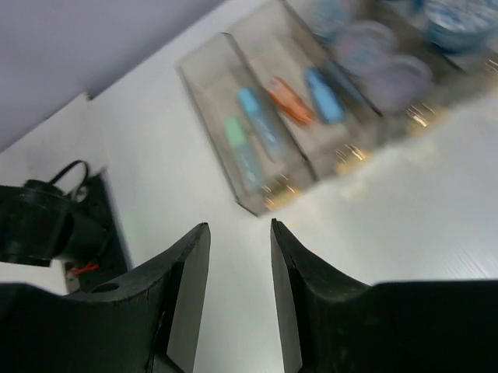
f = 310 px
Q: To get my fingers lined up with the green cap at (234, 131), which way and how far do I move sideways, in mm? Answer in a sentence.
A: The horizontal offset in the image from the tool tip to the green cap at (234, 131) is 14 millimetres to the left.
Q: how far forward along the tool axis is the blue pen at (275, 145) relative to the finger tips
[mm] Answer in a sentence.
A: In the pointing direction, the distance still to close between the jaws and the blue pen at (275, 145) is 193 millimetres.
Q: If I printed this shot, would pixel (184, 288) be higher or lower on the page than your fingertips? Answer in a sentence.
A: Pixel (184, 288) is lower in the shot.
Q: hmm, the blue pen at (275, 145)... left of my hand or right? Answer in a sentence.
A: With the gripper as reference, the blue pen at (275, 145) sits to the right.
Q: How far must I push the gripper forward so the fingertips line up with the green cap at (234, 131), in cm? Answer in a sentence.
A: Only counting the approach direction, the green cap at (234, 131) is forward of the fingertip plane by 22.6 centimetres.
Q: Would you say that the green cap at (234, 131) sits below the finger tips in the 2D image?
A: No.
